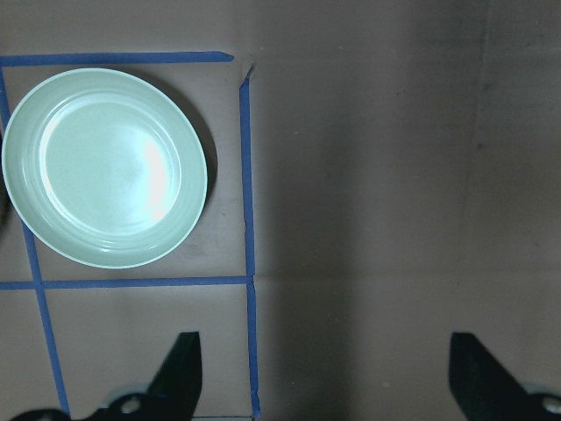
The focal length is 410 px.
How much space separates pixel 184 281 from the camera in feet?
1.52

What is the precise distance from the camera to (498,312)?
0.48 metres

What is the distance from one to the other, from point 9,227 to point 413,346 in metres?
0.48

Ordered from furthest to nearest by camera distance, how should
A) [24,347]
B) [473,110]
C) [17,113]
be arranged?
[24,347], [473,110], [17,113]

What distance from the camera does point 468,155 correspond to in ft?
1.42

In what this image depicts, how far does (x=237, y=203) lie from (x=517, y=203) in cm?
30.9

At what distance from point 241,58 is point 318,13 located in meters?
0.09

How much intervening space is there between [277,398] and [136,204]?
29.5 centimetres

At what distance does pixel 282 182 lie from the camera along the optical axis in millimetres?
435

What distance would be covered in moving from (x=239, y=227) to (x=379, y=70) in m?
0.22

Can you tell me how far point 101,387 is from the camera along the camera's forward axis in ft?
1.64

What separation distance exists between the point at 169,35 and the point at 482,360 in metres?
0.38

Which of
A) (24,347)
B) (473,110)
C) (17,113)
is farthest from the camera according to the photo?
(24,347)

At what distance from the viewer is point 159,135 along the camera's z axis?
41.2 cm

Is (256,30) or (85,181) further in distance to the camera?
(85,181)

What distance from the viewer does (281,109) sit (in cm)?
41.4

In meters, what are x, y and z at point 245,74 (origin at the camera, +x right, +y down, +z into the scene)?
(-0.037, -0.137, 0.404)

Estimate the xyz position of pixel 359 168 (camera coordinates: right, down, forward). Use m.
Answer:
(0.082, -0.046, 0.433)

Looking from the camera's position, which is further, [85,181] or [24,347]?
[24,347]

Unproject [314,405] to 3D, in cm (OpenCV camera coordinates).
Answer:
(4.0, 24.5, 51.5)

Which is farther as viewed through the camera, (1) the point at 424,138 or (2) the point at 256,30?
(1) the point at 424,138

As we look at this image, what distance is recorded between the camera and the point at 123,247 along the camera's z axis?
0.44 meters

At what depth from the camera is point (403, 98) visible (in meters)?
0.41
